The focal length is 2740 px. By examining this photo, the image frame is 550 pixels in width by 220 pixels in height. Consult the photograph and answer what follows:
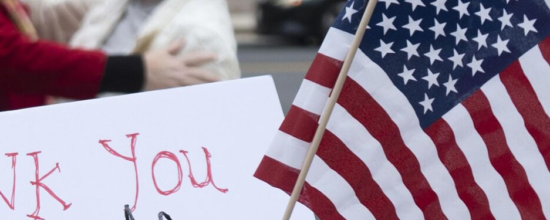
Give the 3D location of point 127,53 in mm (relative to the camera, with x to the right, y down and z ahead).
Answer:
(-389, -149, 7220)

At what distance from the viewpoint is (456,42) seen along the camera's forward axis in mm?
4398

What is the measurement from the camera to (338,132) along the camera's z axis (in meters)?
4.44

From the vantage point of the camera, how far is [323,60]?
448cm

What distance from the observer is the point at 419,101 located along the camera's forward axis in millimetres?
4446

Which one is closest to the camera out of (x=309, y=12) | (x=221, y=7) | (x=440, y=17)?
(x=440, y=17)

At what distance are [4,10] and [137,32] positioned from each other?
0.43 m

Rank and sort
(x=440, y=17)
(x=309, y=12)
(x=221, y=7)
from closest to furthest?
1. (x=440, y=17)
2. (x=221, y=7)
3. (x=309, y=12)

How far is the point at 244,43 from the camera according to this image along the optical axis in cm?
3806

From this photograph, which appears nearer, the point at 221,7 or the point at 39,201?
the point at 39,201

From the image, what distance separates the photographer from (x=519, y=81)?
442 cm

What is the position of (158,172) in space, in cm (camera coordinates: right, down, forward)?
(-21, 11, 490)

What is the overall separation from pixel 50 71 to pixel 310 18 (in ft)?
98.4

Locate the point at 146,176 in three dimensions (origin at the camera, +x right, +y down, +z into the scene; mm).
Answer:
(-228, 118, 4869)

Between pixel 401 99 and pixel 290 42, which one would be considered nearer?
pixel 401 99

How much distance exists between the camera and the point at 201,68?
21.6ft

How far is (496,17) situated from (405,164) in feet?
0.98

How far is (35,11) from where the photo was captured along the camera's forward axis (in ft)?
26.7

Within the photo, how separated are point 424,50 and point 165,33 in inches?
96.0

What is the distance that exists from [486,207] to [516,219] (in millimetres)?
58

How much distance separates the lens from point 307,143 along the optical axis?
14.7 ft

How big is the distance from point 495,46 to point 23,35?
2.76m

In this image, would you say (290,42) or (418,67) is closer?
(418,67)
